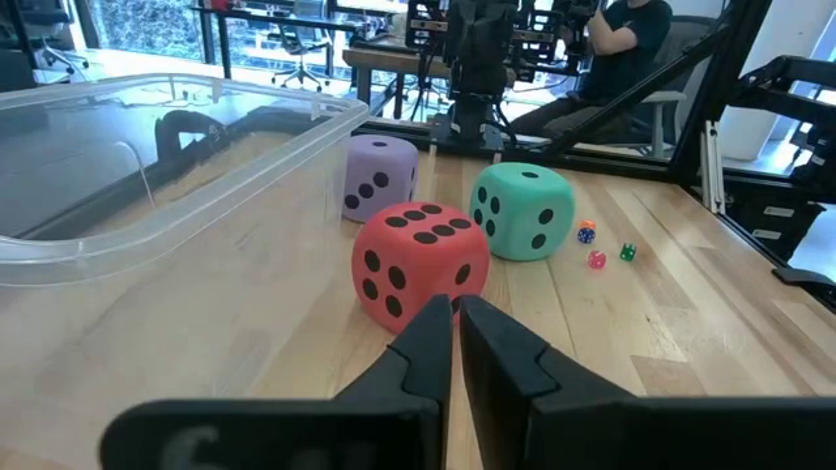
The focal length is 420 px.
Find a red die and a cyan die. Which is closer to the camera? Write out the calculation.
Red die: pixel (422, 253), depth ≈ 28.4 cm
Cyan die: pixel (520, 197), depth ≈ 39.9 cm
Comparison: 28.4 < 39.9
Closer to the camera: red die
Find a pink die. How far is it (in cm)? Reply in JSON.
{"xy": [596, 260], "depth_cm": 44.0}
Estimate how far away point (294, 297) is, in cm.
31.1
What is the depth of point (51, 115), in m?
0.282
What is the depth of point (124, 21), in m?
4.141
